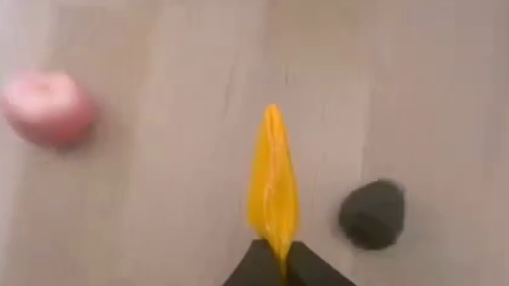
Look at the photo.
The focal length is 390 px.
- I need the width of the dark ball.
- Approximately 0.022 metres
- How far is the dark ball from me, looking through this camera?
- Approximately 0.134 metres
